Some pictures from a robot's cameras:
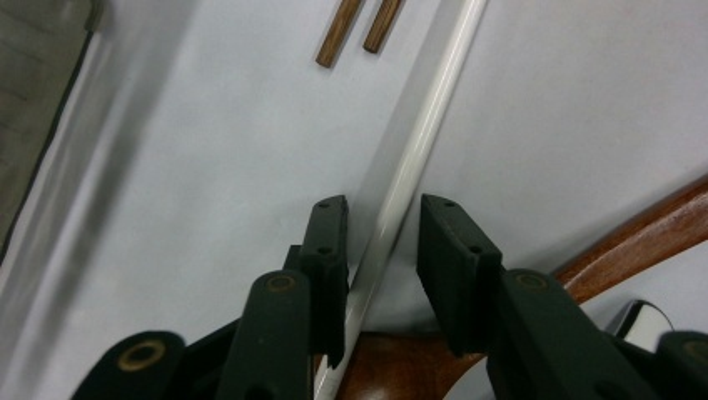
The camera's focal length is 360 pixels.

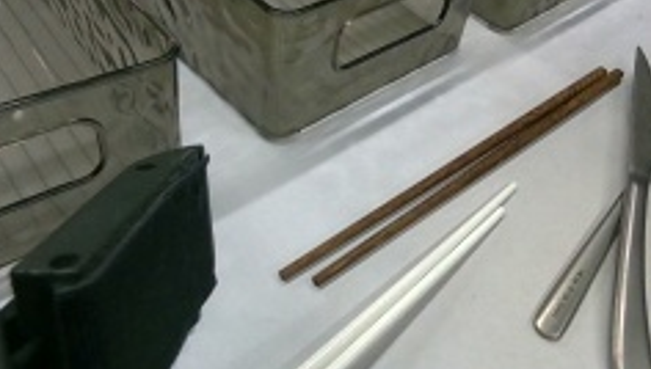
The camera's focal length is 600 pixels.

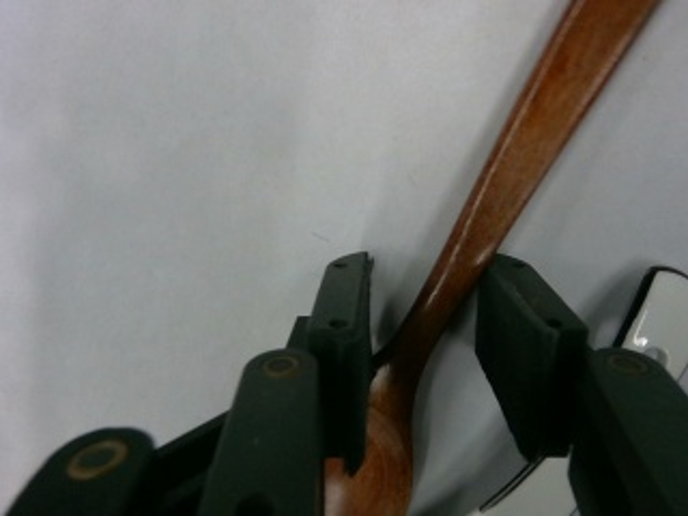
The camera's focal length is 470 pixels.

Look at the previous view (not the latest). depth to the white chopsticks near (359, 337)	23.6 cm.
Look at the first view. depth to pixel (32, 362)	11.5 cm.
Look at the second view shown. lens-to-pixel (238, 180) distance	28.1 cm.
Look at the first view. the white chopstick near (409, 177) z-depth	10.6 cm.
